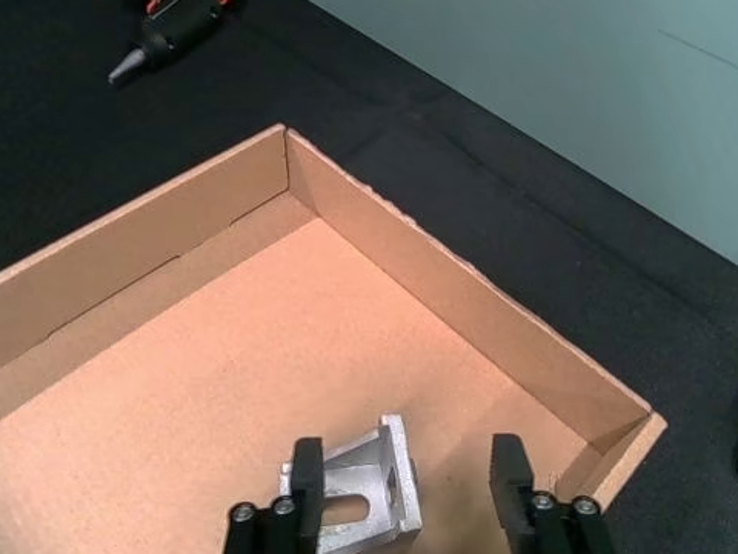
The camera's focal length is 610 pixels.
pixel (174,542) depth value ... 206 millimetres
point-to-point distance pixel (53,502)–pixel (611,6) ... 577 millimetres
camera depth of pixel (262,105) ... 351 millimetres
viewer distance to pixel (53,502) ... 211 millimetres
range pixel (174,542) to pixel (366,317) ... 114 millimetres
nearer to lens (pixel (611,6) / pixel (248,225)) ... pixel (248,225)
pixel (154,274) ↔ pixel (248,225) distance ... 50 millimetres
